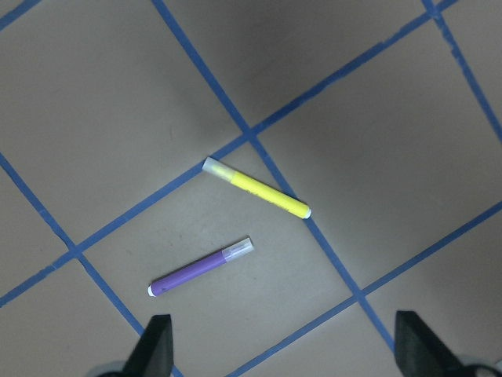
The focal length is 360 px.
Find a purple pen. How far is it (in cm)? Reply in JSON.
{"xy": [218, 258], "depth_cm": 41.8}
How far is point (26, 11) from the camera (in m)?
0.372
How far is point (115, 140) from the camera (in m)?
0.399
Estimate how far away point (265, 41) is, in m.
0.388
